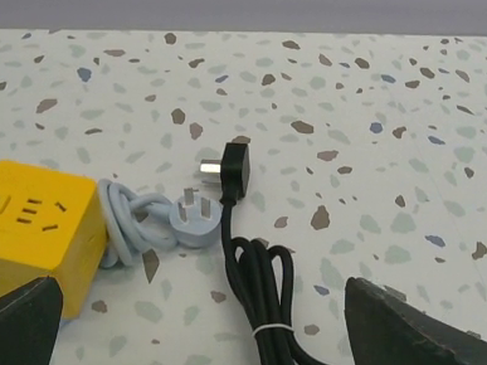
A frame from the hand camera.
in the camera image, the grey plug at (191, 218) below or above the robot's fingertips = above
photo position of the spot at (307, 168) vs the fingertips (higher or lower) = higher
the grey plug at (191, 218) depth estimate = 33.9 cm
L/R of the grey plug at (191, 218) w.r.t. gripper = left
